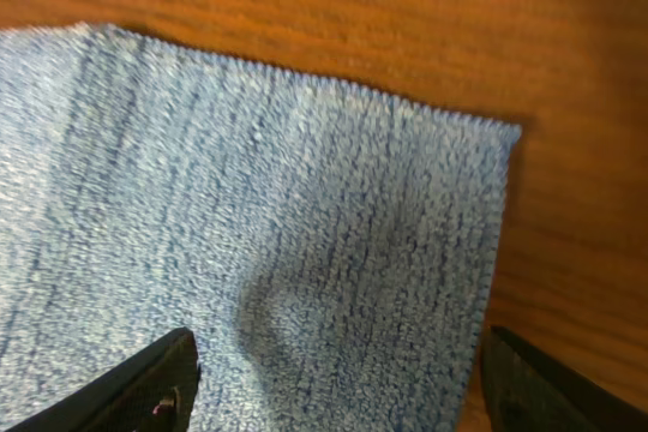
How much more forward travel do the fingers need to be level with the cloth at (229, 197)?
Approximately 0.04 meters.
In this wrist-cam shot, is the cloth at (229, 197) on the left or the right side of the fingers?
Confirmed: left.
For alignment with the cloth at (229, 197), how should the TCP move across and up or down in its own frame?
It's 0.03 meters to the left and 0.03 meters up in the gripper's frame.
